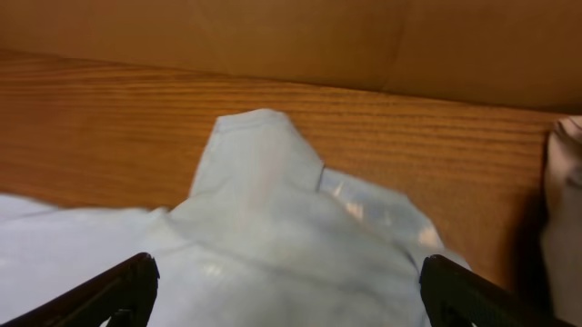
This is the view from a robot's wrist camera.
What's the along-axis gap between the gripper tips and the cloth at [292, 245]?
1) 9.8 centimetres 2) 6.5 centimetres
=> 1
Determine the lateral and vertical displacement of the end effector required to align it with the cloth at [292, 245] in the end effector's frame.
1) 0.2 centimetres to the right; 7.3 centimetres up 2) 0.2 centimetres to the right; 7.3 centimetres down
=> 2
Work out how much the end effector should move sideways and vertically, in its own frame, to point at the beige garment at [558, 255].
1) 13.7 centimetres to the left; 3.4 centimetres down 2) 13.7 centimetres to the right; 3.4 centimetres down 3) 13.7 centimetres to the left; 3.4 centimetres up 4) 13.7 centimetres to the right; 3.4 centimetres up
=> 2
